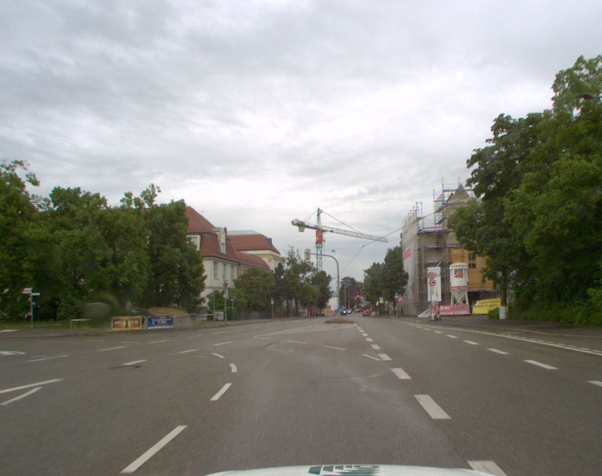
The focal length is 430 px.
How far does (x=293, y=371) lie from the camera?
9.35m

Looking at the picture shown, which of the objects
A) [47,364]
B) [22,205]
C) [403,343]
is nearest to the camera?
[47,364]

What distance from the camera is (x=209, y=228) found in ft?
220

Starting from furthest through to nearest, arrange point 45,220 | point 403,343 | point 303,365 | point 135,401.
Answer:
point 45,220 → point 403,343 → point 303,365 → point 135,401

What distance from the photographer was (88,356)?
13.9 metres

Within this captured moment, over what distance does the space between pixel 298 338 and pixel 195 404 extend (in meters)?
12.0

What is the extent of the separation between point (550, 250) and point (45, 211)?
4452cm

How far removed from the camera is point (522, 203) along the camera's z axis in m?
22.9

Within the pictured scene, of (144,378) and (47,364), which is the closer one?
(144,378)

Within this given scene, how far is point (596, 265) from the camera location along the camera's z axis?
22.1m

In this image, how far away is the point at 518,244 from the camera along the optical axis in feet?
84.6

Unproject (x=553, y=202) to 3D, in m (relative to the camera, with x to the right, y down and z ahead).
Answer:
(12.74, -1.73, 21.19)

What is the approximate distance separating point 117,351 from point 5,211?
87.5 ft

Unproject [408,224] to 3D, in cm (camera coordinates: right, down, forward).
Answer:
(1666, -187, 6629)

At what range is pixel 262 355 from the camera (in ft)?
41.4

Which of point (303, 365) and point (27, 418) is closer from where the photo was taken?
point (27, 418)

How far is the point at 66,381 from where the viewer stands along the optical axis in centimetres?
916

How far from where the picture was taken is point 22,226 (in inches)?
1438

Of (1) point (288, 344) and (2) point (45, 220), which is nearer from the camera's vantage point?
(1) point (288, 344)

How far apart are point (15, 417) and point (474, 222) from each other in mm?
34514

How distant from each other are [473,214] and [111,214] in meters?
29.1

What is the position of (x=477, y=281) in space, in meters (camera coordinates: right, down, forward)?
(23.72, 5.74, 55.86)

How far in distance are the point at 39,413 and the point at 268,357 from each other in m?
6.52
